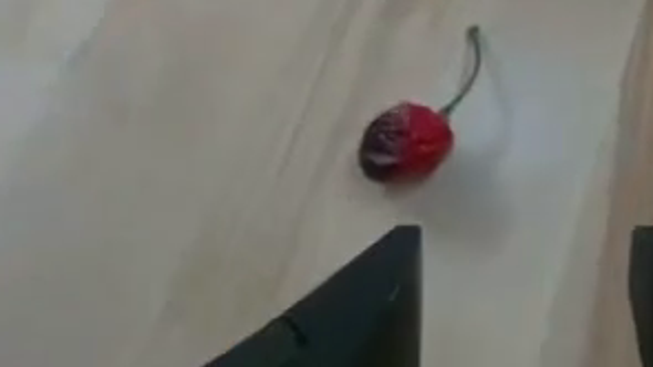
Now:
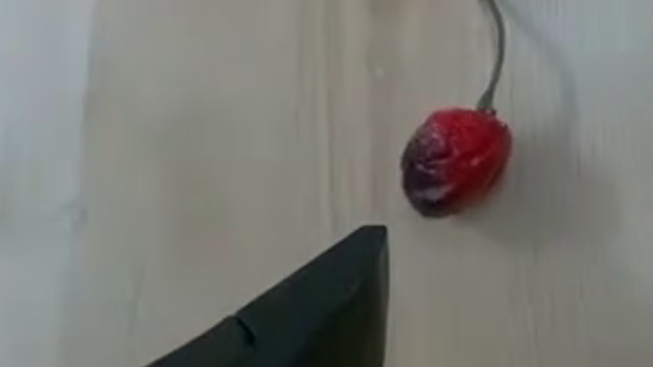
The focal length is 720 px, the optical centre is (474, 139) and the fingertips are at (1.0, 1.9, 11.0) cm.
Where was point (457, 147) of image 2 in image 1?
[415, 131]
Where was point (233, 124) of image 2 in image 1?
[240, 43]
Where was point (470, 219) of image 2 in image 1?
[399, 193]
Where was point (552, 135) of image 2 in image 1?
[482, 157]
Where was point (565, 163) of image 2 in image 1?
[485, 181]
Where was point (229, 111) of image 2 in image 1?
[241, 32]
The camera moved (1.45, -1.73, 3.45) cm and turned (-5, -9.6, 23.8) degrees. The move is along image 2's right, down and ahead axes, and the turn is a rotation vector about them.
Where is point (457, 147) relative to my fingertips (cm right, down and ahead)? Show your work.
Same point in image 1: (415, 131)
Lens distortion: small
Without the rotation = (415, 131) rotated by (5, 9.6, -23.8) degrees = (521, 69)
Shift in y = 69 − 147 = -78 px
Pixels from centre = 69 − 139 = -70 px
Depth = (focal length × move down − pixels from centre × move ahead) ÷ shift = (720 × (-1.73) − (-70) × 3.45) ÷ (-78) = (-1245.6 − (-241.5)) ÷ (-78) = -1004.1 ÷ (-78) = 12.9 cm
Right of the camera = (x − centre x) × depth ÷ focal length = (457 − 474) × 12.9 ÷ 720 = -0.3 cm
Down from the camera = (y − centre y) × depth ÷ focal length = (147 − 139) × 12.9 ÷ 720 = 0.1 cm
From the fingertips = (right, down, depth) − fingertips = (-0.3, 0.1, 12.9) − (1.0, 1.9, 11.0) = (-1.3, -1.8, 1.9) cm
Would closing now pinch that exact spot? no
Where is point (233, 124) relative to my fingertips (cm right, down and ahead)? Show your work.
Same point in image 1: (240, 43)
Lens distortion: small
Without the rotation = (240, 43) rotated by (5, 9.6, -23.8) degrees = (332, 61)
Shift in x = 332 − 233 = 99 px
Pixels from centre = 332 − 474 = -142 px
Depth = (focal length × move right − pixels from centre × move ahead) ÷ shift = (720 × 1.45 − (-142) × 3.45) ÷ 99 = (1044 − (-489.9)) ÷ 99 = 1533.9 ÷ 99 = 15.5 cm
Right of the camera = (x − centre x) × depth ÷ focal length = (233 − 474) × 15.5 ÷ 720 = -5.2 cm
Down from the camera = (y − centre y) × depth ÷ focal length = (124 − 139) × 15.5 ÷ 720 = -0.3 cm
From the fingertips = (right, down, depth) − fingertips = (-5.2, -0.3, 15.5) − (1.0, 1.9, 11.0) = (-6.2, -2.2, 4.5) cm
Would closing now pinch that exact spot? no
